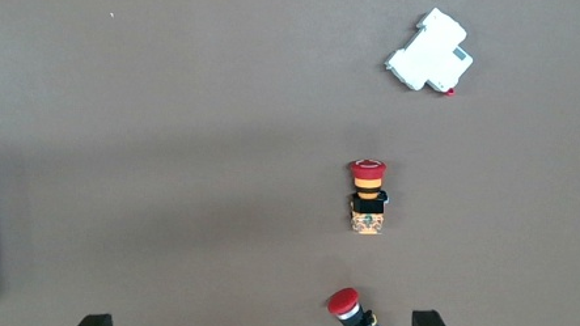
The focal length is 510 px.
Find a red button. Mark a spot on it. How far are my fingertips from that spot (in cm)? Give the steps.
Where the fingertips would meet: at (262, 321), depth ≈ 16.4 cm
Red button: at (341, 304), depth ≈ 56.7 cm
Forward = object depth - fingertip depth = 56.7 - 16.4 = 40.3 cm
Right of the fingertips ≈ 6.1 cm
Down from the fingertips ≈ 12.8 cm
Straight-line distance = sqrt(forward^2 + right^2 + down^2) = sqrt(40.3^2 + 6.1^2 + 12.8^2) = 42.7 cm
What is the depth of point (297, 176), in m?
0.574
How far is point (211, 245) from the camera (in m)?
0.588
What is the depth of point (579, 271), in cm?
57.5
